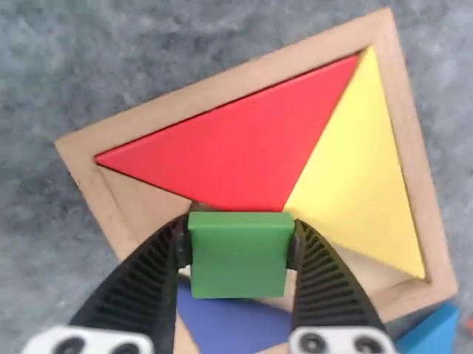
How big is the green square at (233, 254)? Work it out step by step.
True span ≈ 3.3 cm
Edges: (193, 254), (287, 254)
Span in pixels = 287 - 193 = 94 px
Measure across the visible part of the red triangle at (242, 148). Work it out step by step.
True span ≈ 4.1 cm
Edges: (225, 105), (266, 210)
Span in pixels = √((266 - 225)² + (210 - 105)²) = 113 px
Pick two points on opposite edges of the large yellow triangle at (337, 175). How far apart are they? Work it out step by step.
True span ≈ 3.9 cm
Edges: (295, 185), (398, 162)
Span in pixels = √((398 - 295)² + (185 - 162)²) = 106 px
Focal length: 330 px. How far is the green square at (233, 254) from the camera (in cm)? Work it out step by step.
Depth = focal length × true span / span in pixels = 330 × 3.3 / 94 = 11.6 cm
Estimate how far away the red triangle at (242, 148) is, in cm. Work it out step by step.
Depth = focal length × true span / span in pixels = 330 × 4.1 / 113 = 12.0 cm
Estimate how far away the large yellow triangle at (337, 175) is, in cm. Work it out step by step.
Depth = focal length × true span / span in pixels = 330 × 3.9 / 106 = 12.1 cm
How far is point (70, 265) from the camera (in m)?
0.132
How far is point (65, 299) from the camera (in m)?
0.136
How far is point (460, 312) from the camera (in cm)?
15.4
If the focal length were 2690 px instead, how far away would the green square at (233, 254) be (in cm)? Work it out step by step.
Depth = focal length × true span / span in pixels = 2690 × 3.3 / 94 = 94.4 cm
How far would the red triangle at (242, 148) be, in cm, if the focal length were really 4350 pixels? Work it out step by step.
Depth = focal length × true span / span in pixels = 4350 × 4.1 / 113 = 157.8 cm
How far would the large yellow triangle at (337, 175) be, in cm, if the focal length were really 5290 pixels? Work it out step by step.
Depth = focal length × true span / span in pixels = 5290 × 3.9 / 106 = 194.6 cm
